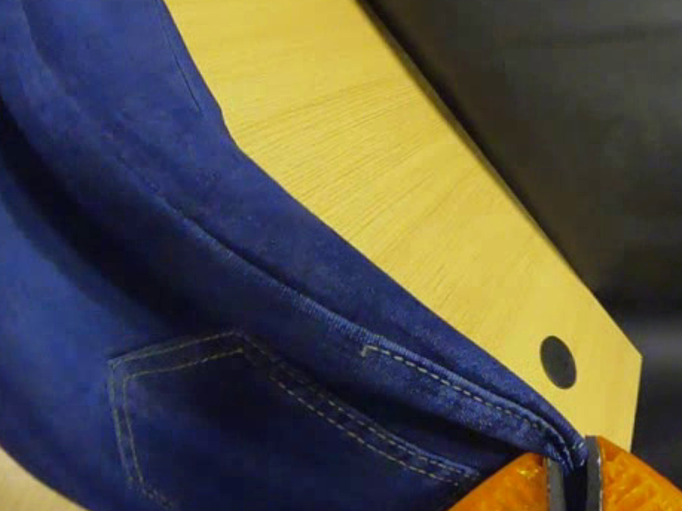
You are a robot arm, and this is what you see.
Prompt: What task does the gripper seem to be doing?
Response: Handling or folding a garment

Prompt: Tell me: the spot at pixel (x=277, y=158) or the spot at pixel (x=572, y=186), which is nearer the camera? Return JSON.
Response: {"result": "spot at pixel (x=277, y=158)"}

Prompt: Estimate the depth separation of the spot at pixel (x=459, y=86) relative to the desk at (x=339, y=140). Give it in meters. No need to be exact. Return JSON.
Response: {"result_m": 0.06}

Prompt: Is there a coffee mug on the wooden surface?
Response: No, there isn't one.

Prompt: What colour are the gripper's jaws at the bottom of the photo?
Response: Orange

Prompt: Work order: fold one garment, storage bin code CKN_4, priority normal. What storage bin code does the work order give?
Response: CKN_4

